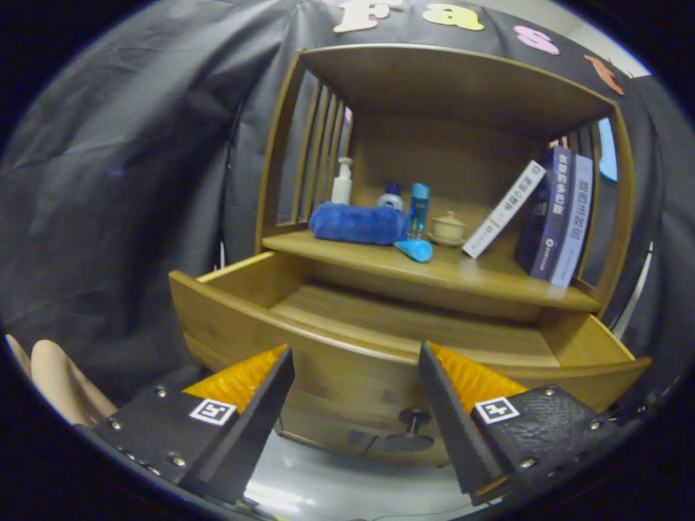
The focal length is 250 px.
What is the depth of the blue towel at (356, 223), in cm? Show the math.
Actual size ≈ 16.7 cm
Edge pixels: (309, 219), (407, 228)
Size in the image = √((407 − 309)² + (228 − 219)²) = 98 px
Depth = focal length × actual size / size in the image = 250 × 16.7 / 98 = 42.6 cm
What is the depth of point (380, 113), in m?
0.567
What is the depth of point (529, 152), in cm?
49.3
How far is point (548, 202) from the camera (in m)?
0.330
